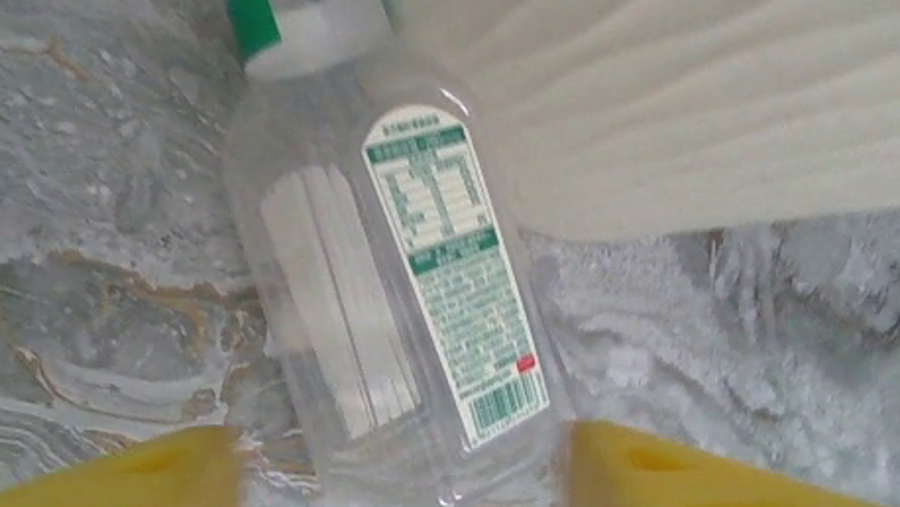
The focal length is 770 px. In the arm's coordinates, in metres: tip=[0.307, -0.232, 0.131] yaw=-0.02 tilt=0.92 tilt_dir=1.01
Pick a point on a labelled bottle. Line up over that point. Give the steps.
Labelled bottle: pixel (380, 238)
Spot straight below the gripper: (132, 440)
Error right in the image ~ 0.033 m
Error up in the image ~ 0.043 m
Image right, in the arm's axes = (cos(yaw), sin(yaw)) = (cos(-0.02), sin(-0.02)) = (1.000, -0.020)
Image up, in the arm's axes = (-sin(yaw), cos(yaw)) = (0.020, 1.000)
Move = error right * image right + error up * image up = 0.033 * (1.000, -0.020) + 0.043 * (0.020, 1.000) = (0.034, 0.042) m
Target = tip + move = (0.307, -0.232) + (0.034, 0.042) = (0.341, -0.190) m
Distance to move = sqrt(0.034**2 + 0.042**2) = 0.054 m
Lined up before moving (within 0.02 m)? 0.054 >= 0.02, so no
